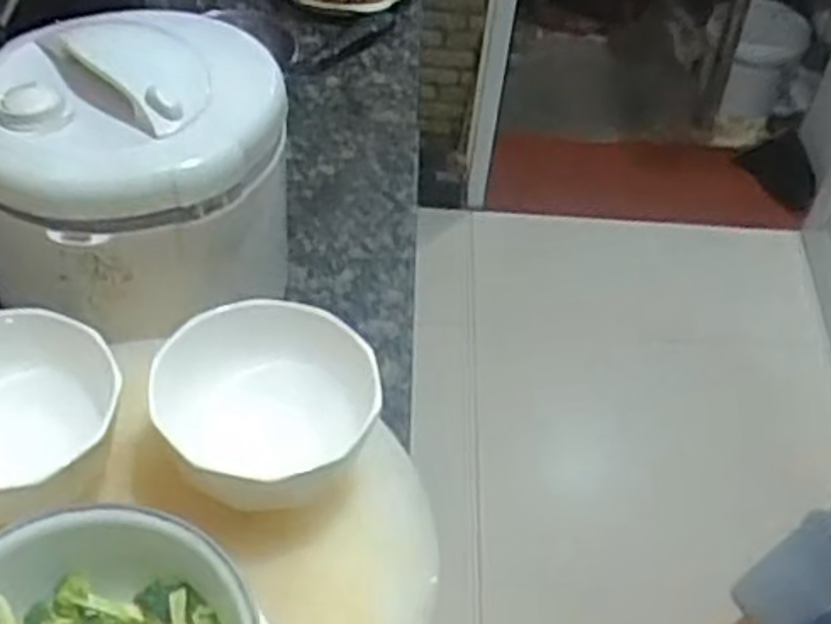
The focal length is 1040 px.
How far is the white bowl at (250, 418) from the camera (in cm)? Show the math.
Endpoints: (147, 402), (382, 402)
Physical span ≈ 16.2 cm
Span in pixels = 382 - 147 = 235 px
Distance from the camera = focal length · physical span / span in pixels = 1040 · 16.2 / 235 = 71.7 cm
